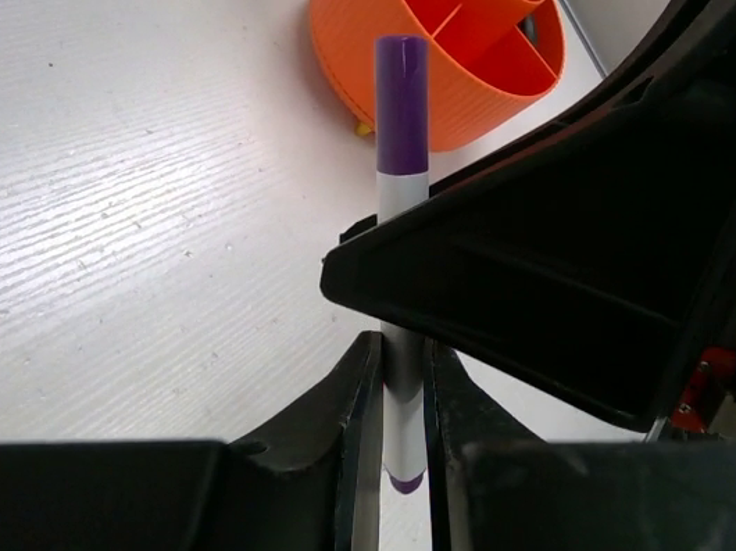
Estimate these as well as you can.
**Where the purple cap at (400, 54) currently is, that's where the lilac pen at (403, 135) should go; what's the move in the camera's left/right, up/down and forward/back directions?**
0.0 cm to the left, 1.6 cm up, 0.4 cm back.

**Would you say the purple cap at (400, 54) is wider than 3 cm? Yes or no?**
No.

